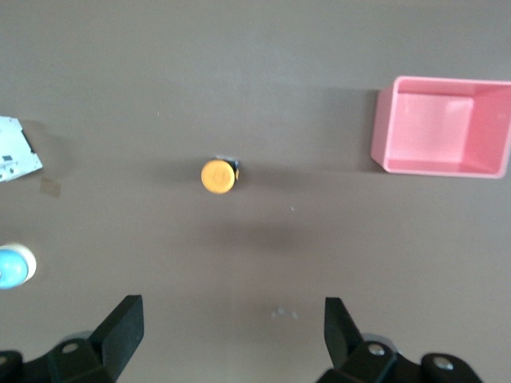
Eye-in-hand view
Operator: how much to nudge the hand left or right for the yellow cap
Robot: Left by 3.2 centimetres
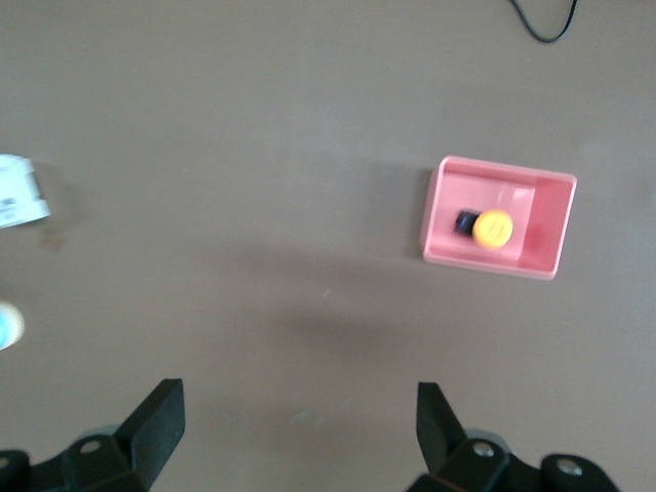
Operator: how much to nudge the hand left or right for the yellow cap
Robot: Right by 18.1 centimetres
